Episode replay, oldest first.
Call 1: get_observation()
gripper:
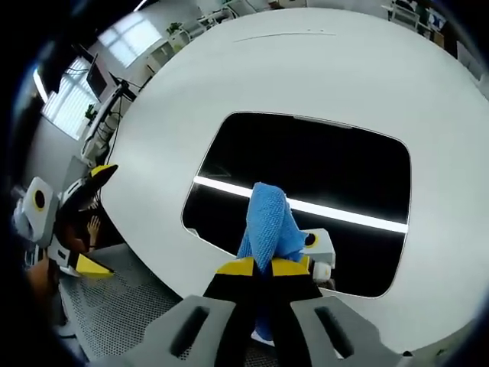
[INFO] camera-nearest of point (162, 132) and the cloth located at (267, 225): the cloth located at (267, 225)
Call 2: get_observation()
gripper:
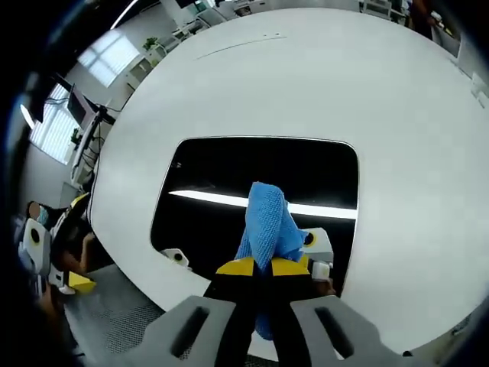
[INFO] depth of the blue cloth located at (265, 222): 9.9 cm
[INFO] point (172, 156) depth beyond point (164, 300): 7.4 cm
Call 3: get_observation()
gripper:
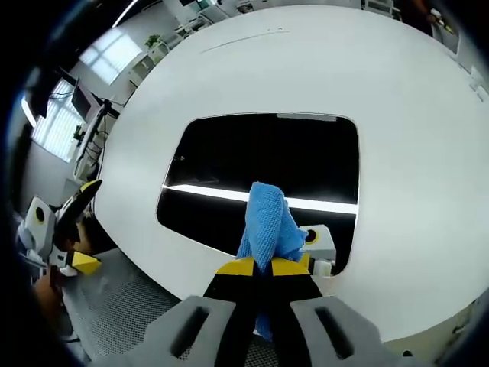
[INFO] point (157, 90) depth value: 37.8 cm
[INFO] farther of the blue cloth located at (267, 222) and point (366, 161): point (366, 161)
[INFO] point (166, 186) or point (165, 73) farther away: point (165, 73)
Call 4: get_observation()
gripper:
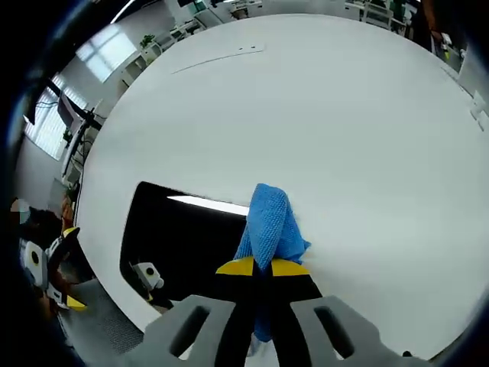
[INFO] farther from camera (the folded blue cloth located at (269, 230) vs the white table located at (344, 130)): the white table
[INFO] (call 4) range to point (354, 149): 14.5 cm
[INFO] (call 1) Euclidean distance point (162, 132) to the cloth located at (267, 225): 27.9 cm
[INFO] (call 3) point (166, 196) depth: 18.9 cm
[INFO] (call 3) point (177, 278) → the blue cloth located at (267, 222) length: 14.3 cm
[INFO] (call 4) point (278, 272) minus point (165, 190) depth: -10.1 cm
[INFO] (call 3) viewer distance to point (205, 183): 17.2 cm
